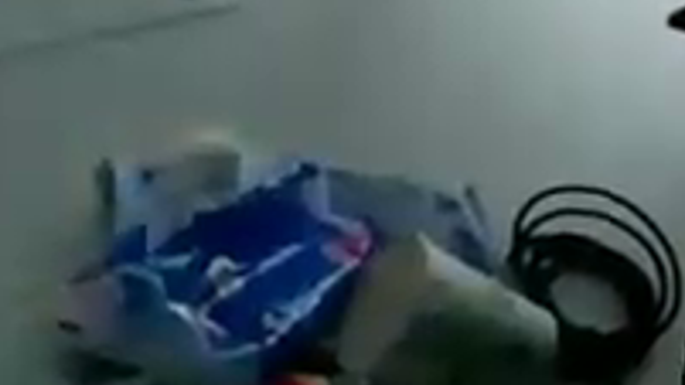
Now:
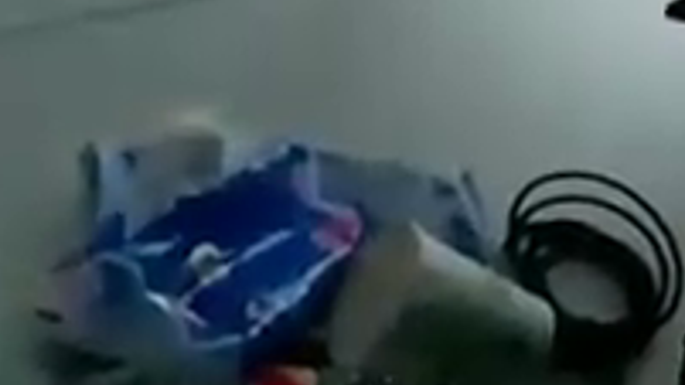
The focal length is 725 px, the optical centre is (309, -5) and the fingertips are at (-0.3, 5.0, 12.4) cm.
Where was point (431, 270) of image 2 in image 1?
[438, 281]
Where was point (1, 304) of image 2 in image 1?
[21, 315]
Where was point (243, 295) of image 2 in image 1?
[258, 306]
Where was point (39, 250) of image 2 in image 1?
[57, 263]
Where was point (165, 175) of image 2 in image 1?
[183, 191]
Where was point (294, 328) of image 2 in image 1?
[307, 338]
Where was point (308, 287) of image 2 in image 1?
[320, 298]
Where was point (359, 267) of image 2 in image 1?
[368, 279]
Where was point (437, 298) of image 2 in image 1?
[445, 307]
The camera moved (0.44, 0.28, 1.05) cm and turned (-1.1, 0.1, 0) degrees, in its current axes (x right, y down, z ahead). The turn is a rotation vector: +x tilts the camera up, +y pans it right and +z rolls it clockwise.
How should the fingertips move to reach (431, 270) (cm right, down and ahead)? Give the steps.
Same point in image 1: (438, 281)
Lens distortion: too large to triangulate
Depth ≈ 25.1 cm
Right of the camera ≈ 4.5 cm
Down from the camera ≈ 10.2 cm
From the fingertips = (right, down, depth) - fingertips = (4.5, 10.2, 25.1) - (-0.3, 5.0, 12.4) = (4.8, 5.2, 12.7) cm
Between the fingers? no
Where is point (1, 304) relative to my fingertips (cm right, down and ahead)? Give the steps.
Same point in image 1: (21, 315)
Lens distortion: too large to triangulate
Depth ≈ 29.3 cm
Right of the camera ≈ -14.3 cm
Down from the camera ≈ 14.4 cm
From the fingertips = (right, down, depth) - fingertips = (-14.3, 14.4, 29.3) - (-0.3, 5.0, 12.4) = (-14.0, 9.4, 16.9) cm
Between the fingers? no
